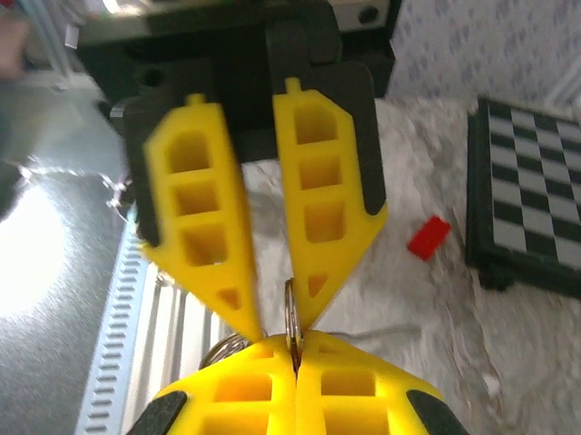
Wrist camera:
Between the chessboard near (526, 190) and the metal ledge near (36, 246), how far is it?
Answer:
~66.7 cm.
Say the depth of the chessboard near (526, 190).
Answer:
~51.2 cm.
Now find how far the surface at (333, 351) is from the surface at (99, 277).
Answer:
~41.4 cm.
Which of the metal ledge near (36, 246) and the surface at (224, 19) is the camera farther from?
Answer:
The metal ledge near (36, 246).
